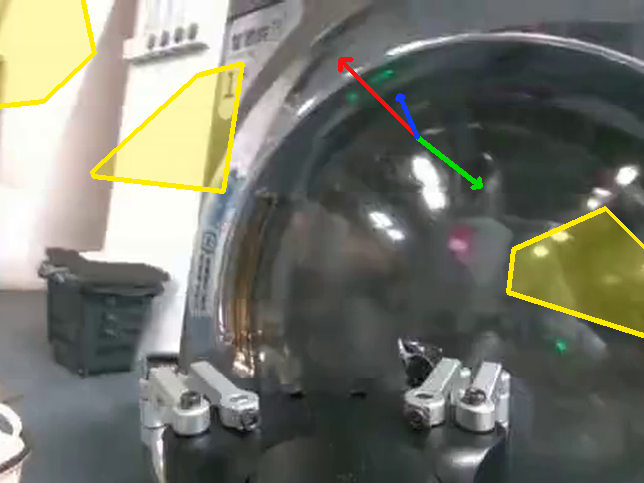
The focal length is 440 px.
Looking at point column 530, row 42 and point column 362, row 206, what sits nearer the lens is point column 530, row 42.
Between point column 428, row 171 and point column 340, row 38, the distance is six inches.
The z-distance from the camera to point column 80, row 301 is fifty-six inches.
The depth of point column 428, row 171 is seventeen inches.
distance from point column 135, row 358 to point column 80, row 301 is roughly twelve inches
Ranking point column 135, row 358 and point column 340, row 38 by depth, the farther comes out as point column 135, row 358.
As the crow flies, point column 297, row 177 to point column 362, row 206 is three inches.
